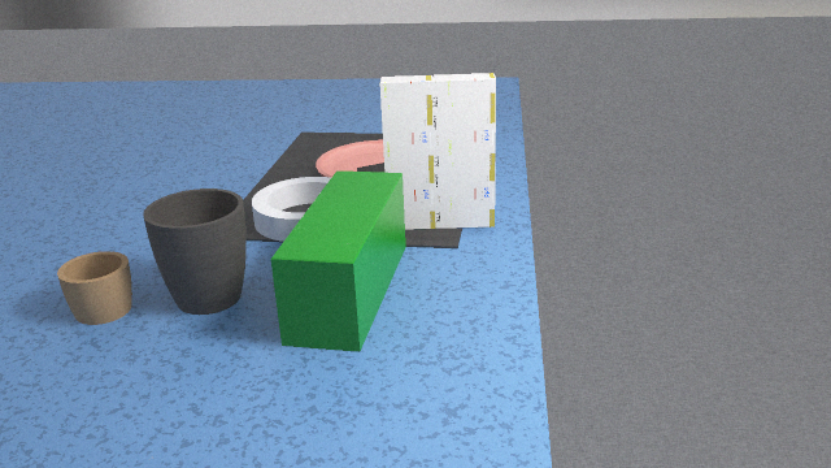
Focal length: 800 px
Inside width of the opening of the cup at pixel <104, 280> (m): 0.044m
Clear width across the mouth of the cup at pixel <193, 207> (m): 0.070m
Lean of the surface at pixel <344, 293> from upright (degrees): 0°
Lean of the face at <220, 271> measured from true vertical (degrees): 9°
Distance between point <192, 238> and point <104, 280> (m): 0.082m
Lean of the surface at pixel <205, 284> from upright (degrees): 11°
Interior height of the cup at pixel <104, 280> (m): 0.034m
